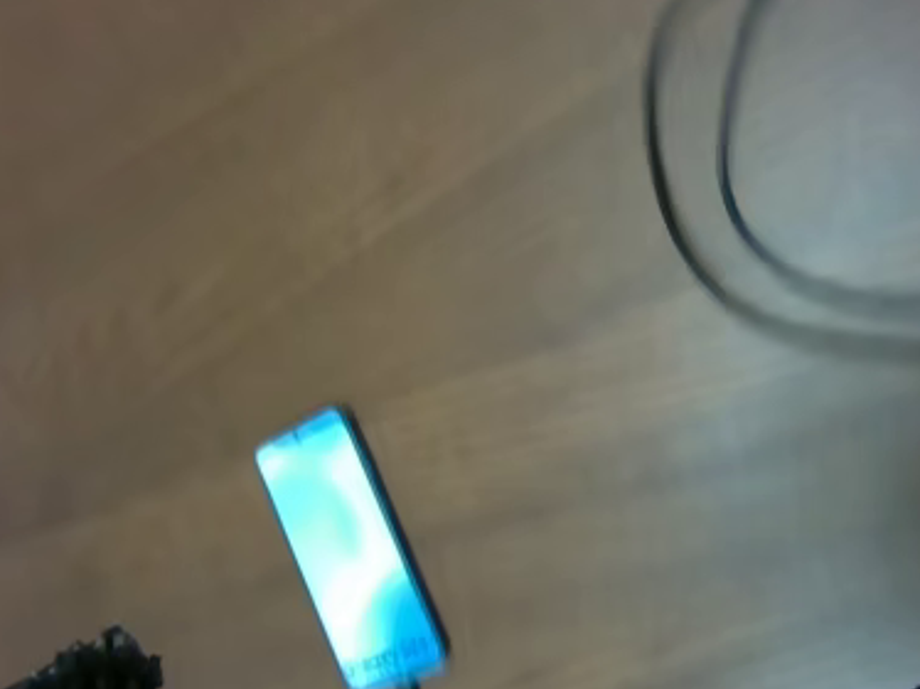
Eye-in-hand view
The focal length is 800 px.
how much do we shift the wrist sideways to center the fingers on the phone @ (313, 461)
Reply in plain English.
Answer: Just about 6 inches left.
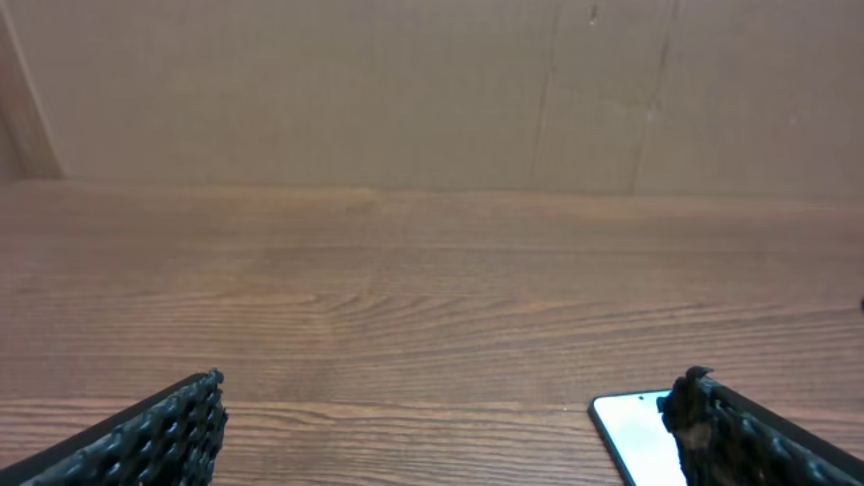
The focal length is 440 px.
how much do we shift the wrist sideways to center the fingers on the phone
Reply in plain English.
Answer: Just about 5 inches right.
